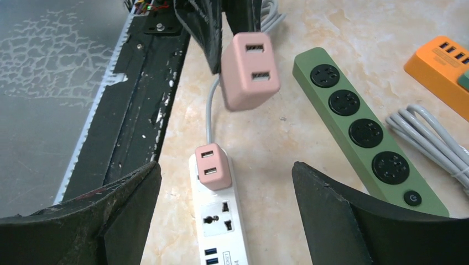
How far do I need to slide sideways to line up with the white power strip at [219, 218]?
1.3 centimeters left
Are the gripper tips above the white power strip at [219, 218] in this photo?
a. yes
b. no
a. yes
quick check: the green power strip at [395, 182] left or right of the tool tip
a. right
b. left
a. right
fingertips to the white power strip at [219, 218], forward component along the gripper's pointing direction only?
1.7 centimeters
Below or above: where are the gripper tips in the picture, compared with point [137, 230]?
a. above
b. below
a. above
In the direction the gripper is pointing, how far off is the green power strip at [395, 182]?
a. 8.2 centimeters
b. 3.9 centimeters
b. 3.9 centimeters
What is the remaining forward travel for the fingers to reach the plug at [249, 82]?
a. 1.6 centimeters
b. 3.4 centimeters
b. 3.4 centimeters
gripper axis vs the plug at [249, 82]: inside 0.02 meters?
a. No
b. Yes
a. No
